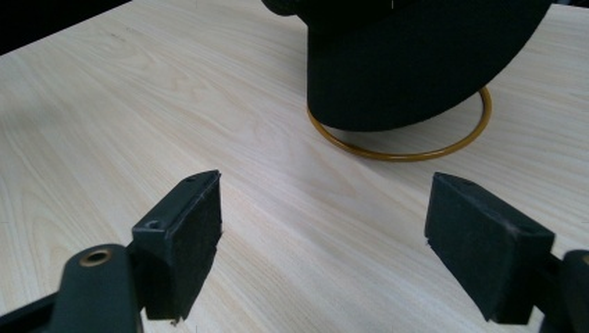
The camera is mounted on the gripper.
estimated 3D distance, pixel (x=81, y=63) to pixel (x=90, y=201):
28.3 cm
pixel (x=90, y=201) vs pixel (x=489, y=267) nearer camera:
Pixel (x=489, y=267)
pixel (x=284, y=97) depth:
30.0 cm
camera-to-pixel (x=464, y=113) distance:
25.2 cm
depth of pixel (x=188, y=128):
28.9 cm
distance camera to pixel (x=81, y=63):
42.1 cm
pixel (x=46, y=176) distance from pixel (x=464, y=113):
37.1 cm
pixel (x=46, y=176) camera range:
27.1 cm
